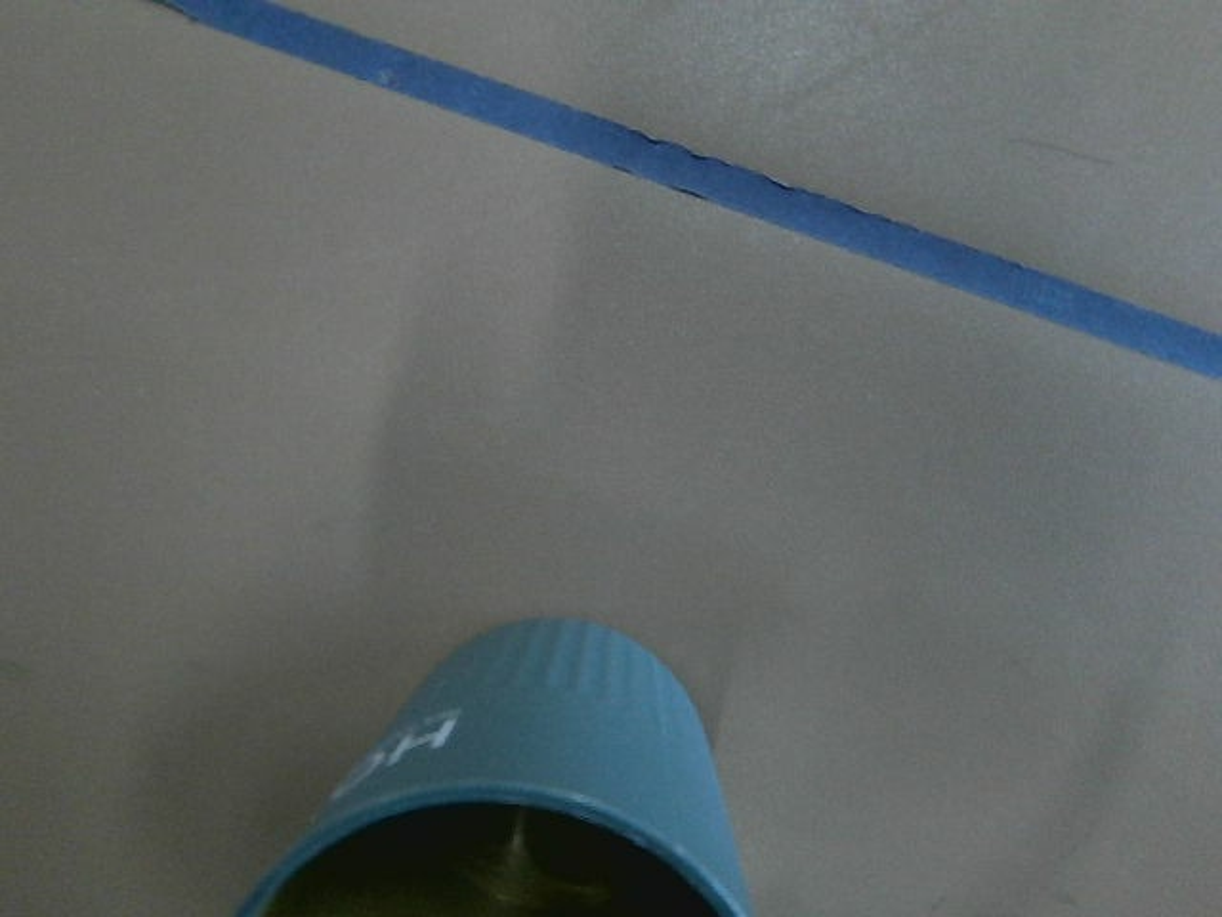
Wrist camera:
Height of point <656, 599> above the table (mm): 0
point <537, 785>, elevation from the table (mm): 92
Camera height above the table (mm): 213
